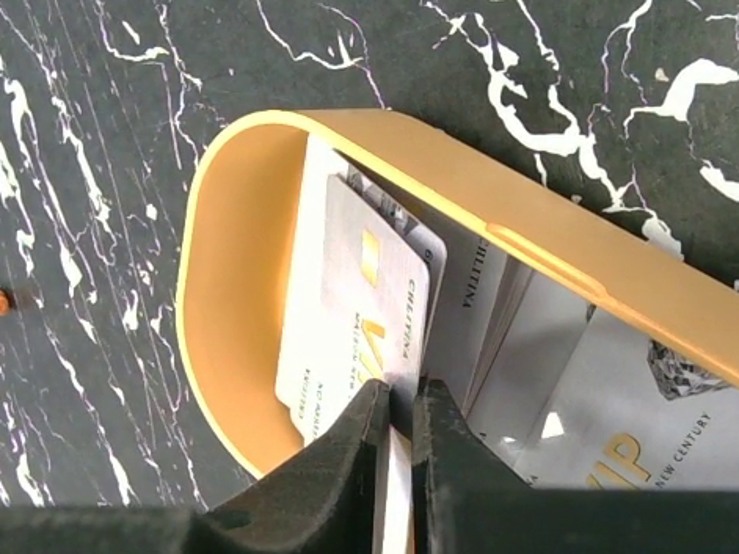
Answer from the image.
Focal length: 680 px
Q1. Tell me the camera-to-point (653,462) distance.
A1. 15 cm

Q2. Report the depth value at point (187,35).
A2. 24 cm

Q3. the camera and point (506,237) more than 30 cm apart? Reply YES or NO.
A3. NO

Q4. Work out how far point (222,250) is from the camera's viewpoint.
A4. 19 cm

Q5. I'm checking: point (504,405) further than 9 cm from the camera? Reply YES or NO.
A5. YES

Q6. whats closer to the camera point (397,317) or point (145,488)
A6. point (397,317)

